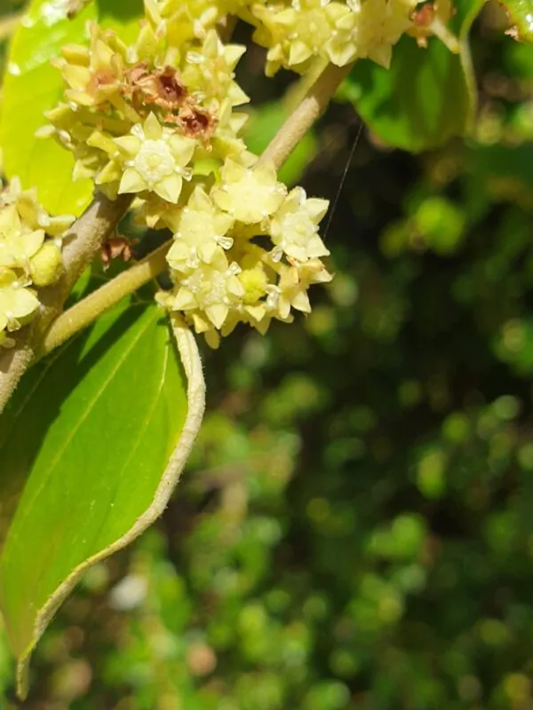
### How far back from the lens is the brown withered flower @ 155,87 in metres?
0.101

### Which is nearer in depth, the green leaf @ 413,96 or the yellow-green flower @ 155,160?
yellow-green flower

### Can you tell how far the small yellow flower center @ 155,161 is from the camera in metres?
0.099

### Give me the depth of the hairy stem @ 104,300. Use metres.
0.102

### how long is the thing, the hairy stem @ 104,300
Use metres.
0.014

